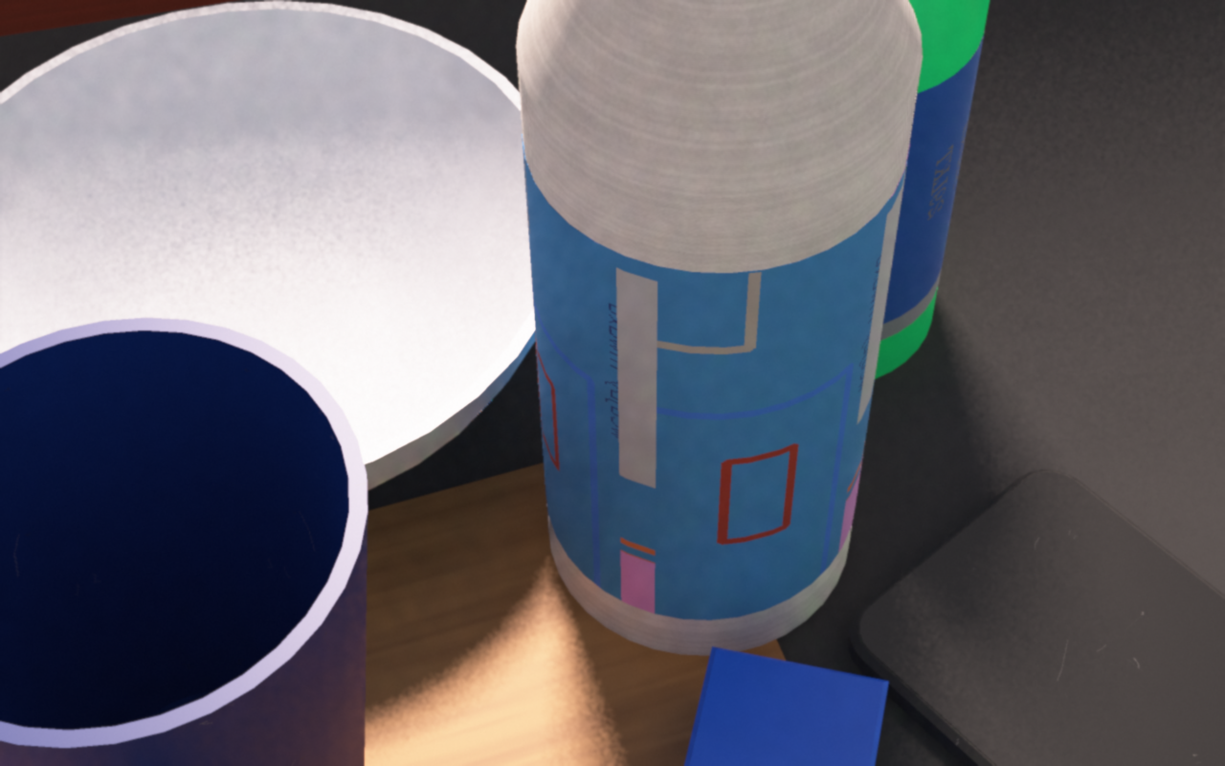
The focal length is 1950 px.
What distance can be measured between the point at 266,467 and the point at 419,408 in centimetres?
10.1

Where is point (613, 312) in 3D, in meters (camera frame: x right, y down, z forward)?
(0.000, -0.013, 0.347)

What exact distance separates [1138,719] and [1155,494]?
2.61 inches

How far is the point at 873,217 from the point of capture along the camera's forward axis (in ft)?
1.110

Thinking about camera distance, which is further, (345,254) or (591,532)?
(345,254)

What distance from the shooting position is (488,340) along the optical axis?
46.5cm

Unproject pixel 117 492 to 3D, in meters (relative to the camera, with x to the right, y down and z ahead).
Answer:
(-0.095, 0.021, 0.374)

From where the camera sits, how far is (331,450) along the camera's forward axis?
33.9cm

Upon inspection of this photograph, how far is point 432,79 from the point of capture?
49.0 centimetres

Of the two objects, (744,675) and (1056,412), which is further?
(1056,412)

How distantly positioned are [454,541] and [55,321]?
11.6cm

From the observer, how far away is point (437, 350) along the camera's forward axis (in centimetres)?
47.7

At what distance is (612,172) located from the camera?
31.9cm

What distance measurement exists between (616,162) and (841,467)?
107 mm

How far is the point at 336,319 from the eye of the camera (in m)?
0.487

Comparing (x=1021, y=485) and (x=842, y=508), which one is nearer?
(x=842, y=508)

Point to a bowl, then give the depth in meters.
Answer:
(281, 204), 0.507 meters

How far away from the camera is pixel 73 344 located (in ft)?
1.137
